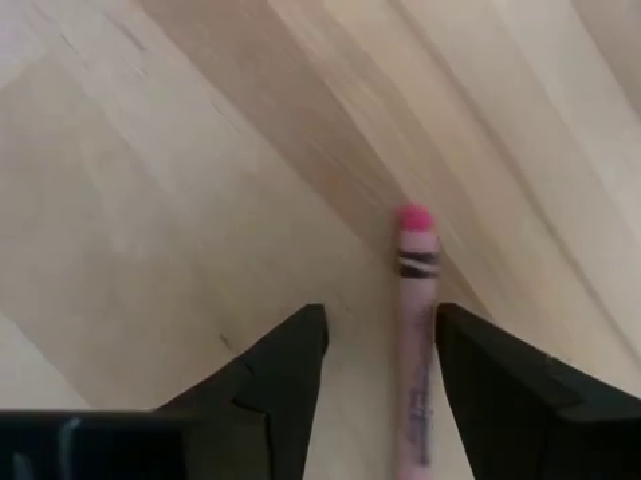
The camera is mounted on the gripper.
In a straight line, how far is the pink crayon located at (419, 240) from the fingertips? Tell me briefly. 2.3 cm, roughly.
